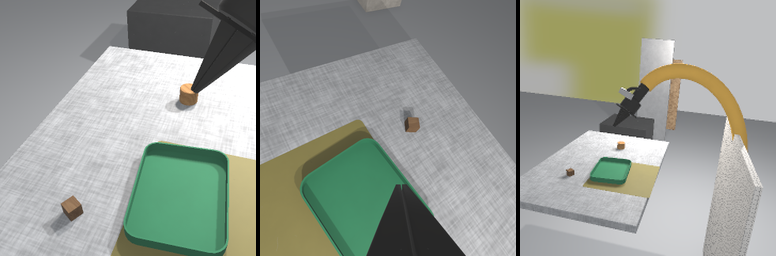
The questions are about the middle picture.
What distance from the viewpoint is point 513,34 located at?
2066 mm

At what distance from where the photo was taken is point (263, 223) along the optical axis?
28.1 centimetres

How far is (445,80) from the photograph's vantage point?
0.49 meters

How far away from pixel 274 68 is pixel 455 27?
5.506ft

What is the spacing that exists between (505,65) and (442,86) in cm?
174.3

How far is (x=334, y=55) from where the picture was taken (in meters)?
1.37

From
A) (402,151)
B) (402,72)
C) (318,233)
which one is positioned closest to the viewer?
(318,233)

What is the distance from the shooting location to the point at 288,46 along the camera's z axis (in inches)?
51.70

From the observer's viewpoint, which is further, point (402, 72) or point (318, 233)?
point (402, 72)

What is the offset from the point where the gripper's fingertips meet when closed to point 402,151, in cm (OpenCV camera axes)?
(2.0, 0.6, 24.8)

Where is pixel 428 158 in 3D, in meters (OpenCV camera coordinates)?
(0.085, 0.064, 0.388)

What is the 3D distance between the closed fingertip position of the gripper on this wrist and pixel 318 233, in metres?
0.23

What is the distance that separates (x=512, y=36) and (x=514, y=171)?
2241 mm

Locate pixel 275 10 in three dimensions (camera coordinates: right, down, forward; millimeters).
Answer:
(-846, -889, 1420)

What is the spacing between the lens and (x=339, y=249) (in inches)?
11.32

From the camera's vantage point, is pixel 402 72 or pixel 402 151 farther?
pixel 402 72

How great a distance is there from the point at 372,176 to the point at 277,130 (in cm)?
19.2

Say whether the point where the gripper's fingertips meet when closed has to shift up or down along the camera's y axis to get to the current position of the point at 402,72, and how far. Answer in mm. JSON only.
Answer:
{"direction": "up", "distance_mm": 181}

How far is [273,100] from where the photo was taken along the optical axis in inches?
14.23

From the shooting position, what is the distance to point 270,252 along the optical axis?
0.27m

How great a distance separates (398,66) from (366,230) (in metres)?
0.37

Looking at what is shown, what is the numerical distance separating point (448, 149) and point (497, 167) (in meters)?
0.12

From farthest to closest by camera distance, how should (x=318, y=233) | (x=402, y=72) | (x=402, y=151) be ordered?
(x=402, y=72) → (x=402, y=151) → (x=318, y=233)

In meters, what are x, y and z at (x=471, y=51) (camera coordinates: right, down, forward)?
(0.797, -0.724, 1.768)

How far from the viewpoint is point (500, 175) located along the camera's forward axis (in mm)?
412
